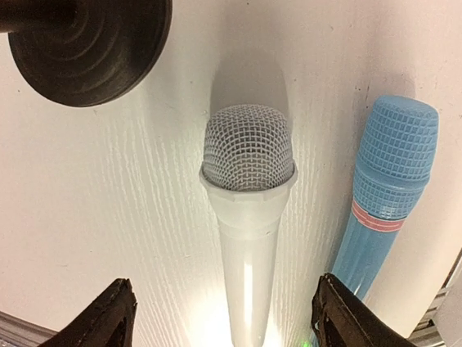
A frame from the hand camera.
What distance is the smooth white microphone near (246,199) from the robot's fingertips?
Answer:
4.5 centimetres.
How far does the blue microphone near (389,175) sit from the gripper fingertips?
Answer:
9.8 centimetres.
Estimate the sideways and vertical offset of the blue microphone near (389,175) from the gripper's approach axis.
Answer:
Right 8.4 centimetres, up 2.1 centimetres.
